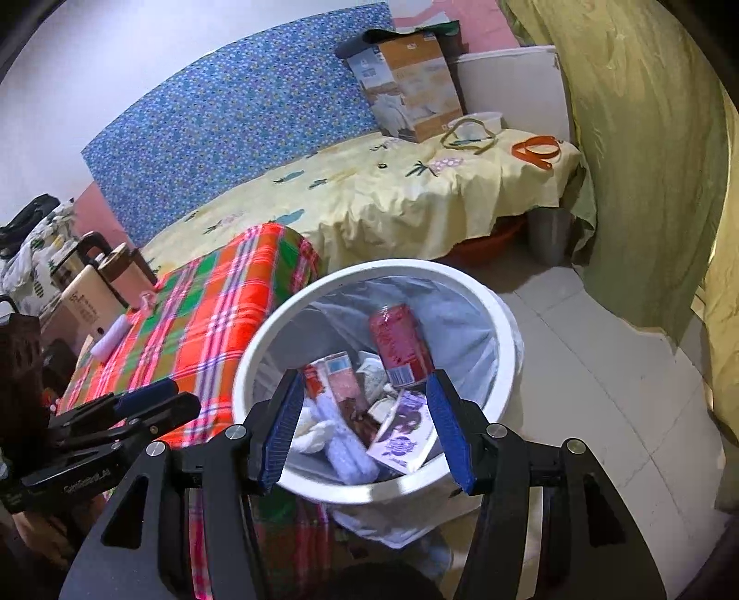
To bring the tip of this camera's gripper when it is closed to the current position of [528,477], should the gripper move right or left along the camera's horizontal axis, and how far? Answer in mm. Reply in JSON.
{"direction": "right", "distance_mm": 41}

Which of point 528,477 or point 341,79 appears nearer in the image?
point 528,477

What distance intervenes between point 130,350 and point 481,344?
0.518 metres

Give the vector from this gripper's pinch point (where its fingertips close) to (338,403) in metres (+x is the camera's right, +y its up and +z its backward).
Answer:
(-0.024, -0.063, -0.151)

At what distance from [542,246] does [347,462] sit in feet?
3.224

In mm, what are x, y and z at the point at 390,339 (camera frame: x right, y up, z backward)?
(30, -34, -293)

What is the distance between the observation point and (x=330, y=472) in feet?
0.710

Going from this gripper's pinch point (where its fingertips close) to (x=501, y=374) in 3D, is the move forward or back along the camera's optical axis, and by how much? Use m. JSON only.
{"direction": "forward", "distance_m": 0.037}

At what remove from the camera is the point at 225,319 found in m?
0.326

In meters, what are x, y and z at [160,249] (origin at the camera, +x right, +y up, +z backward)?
(-0.961, 0.278, -1.087)

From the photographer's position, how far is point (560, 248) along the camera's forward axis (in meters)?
0.824

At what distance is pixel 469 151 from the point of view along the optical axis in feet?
2.455

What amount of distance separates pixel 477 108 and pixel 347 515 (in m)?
1.432

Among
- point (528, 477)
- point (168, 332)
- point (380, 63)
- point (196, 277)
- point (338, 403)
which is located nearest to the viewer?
point (528, 477)

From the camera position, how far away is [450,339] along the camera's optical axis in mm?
270

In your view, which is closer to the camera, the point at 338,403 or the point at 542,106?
the point at 338,403

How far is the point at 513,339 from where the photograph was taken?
18.3 cm

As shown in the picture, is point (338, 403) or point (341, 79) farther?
point (341, 79)

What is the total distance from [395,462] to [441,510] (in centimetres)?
6.1

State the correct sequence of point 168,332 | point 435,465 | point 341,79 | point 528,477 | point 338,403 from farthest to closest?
point 341,79 → point 168,332 → point 338,403 → point 435,465 → point 528,477

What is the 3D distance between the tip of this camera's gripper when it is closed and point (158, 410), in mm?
125

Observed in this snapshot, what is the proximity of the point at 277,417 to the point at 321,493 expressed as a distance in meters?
0.101

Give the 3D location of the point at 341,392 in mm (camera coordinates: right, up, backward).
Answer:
(-21, -89, -286)

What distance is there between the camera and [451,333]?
268mm

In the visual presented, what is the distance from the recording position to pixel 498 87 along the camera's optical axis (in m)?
0.770

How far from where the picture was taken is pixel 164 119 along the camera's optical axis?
970mm

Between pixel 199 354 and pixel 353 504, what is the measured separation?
24.8 centimetres
